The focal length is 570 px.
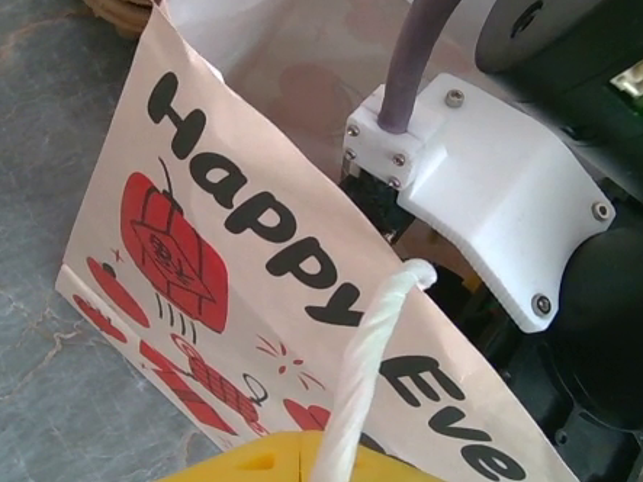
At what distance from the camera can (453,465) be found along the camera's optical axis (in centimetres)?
16.0

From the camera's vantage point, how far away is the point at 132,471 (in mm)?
312

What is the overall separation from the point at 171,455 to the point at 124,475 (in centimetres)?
2.8

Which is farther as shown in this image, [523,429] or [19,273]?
[19,273]

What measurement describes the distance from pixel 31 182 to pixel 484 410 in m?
0.293

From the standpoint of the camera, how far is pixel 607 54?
0.072 m

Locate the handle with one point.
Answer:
[365, 363]

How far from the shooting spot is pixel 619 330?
0.143 metres

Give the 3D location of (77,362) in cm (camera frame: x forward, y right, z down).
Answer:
(31.4, -13.8, 6.8)

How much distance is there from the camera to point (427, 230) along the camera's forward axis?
17.8 centimetres

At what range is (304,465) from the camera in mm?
77

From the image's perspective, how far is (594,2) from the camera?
7.0 centimetres

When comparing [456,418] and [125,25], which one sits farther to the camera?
[125,25]

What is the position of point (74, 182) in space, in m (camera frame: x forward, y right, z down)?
(0.339, -0.150, -0.036)

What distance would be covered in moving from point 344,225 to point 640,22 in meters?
0.075

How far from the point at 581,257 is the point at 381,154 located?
0.062 metres

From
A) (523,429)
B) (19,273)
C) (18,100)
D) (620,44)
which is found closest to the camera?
(620,44)

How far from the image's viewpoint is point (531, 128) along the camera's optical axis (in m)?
0.166
